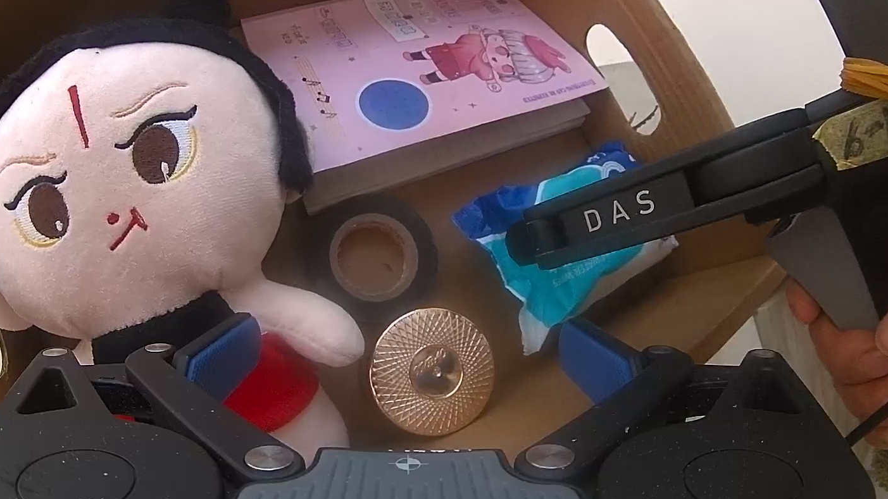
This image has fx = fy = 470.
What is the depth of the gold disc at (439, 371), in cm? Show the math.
Real size ≈ 5.6 cm
Edges: (369, 371), (494, 371)
Size in pixels = 494 − 369 = 125 px
Depth = focal length × real size ÷ size in pixels = 470 × 5.6 ÷ 125 = 21.1 cm
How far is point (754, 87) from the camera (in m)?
0.460
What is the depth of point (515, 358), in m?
0.235
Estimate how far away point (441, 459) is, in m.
0.062
